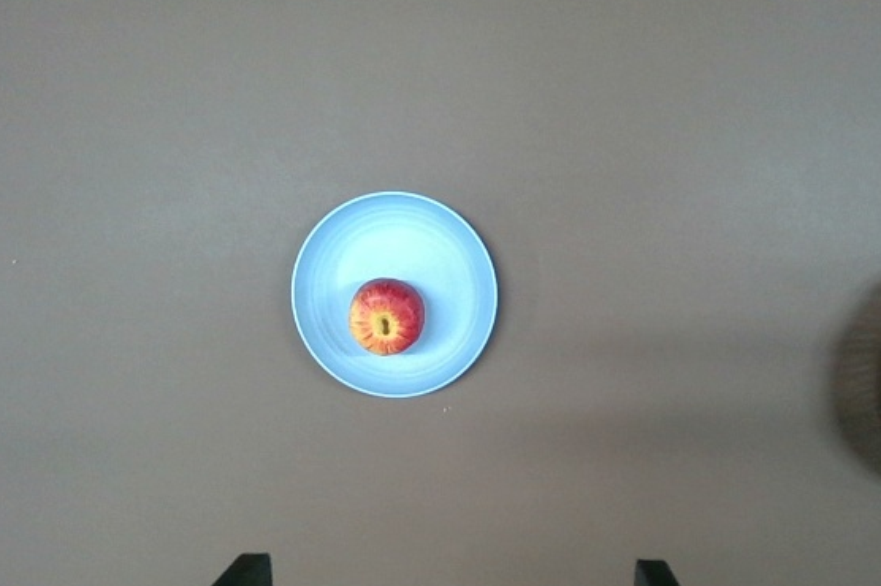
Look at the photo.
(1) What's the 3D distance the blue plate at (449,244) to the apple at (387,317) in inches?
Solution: 4.0 in.
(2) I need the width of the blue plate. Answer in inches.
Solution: 7.9 in.
